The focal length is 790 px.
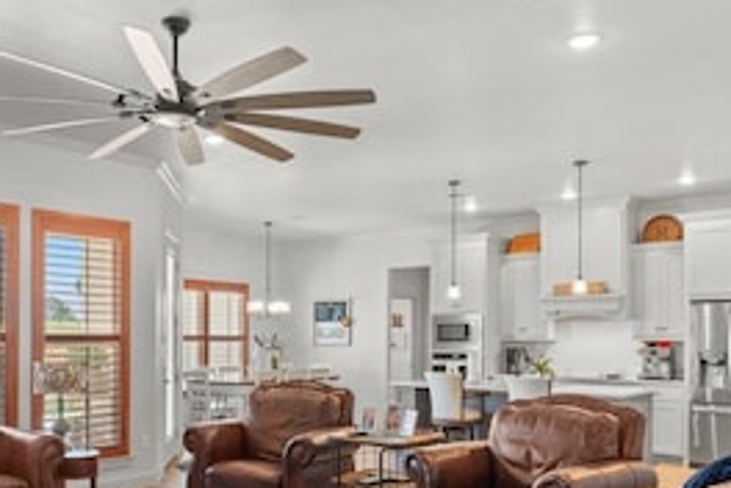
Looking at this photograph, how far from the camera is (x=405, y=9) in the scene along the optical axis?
3830 millimetres

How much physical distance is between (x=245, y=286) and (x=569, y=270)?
191 inches

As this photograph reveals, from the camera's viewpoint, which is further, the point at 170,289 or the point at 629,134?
the point at 170,289

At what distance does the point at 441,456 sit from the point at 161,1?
2.68m

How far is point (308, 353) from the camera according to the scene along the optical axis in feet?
38.5

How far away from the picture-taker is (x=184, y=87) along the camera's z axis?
11.8ft

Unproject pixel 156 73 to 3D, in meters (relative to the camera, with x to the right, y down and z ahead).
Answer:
(-0.87, -0.68, 3.28)

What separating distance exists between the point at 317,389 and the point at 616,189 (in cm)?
422

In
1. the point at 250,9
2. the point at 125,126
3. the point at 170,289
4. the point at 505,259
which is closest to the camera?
the point at 250,9

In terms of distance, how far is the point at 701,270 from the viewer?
323 inches

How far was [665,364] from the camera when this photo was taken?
853cm

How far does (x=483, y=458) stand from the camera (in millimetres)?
4483

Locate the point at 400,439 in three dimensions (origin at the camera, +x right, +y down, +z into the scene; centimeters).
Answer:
(21, 126, 497)

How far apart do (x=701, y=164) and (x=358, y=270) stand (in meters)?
5.24

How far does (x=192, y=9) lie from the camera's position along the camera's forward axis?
3698mm

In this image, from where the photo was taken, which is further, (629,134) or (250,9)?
(629,134)

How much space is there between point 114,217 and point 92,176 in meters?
0.37

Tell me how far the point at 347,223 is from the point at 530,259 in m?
2.37

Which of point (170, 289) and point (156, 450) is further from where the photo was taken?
point (170, 289)

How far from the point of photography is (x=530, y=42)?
14.1 feet

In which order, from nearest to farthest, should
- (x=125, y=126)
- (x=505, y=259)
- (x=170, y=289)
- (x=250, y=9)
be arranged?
(x=250, y=9) < (x=125, y=126) < (x=170, y=289) < (x=505, y=259)

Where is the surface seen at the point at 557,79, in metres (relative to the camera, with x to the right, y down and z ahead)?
(1.09, -0.93, 4.88)

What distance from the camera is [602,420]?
448 centimetres
